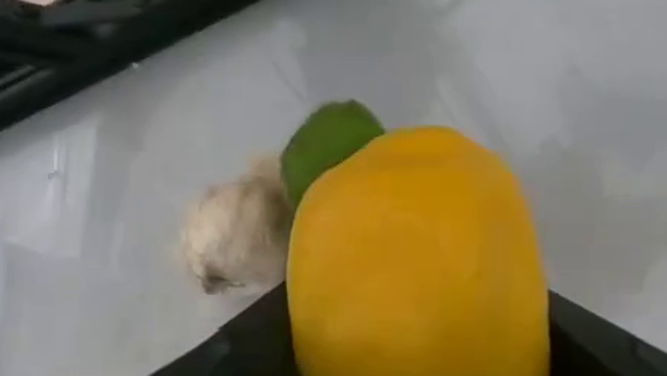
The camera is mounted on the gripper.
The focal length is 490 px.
nearer the camera, the surface at 71,160 or the surface at 482,339	The surface at 482,339
the surface at 401,331 compared to the surface at 226,9, nearer	The surface at 401,331
the surface at 23,92 distance to camera	29 cm
3D distance between the surface at 401,331 and the surface at 132,342	15 cm
the surface at 634,313 range from camera	13 cm
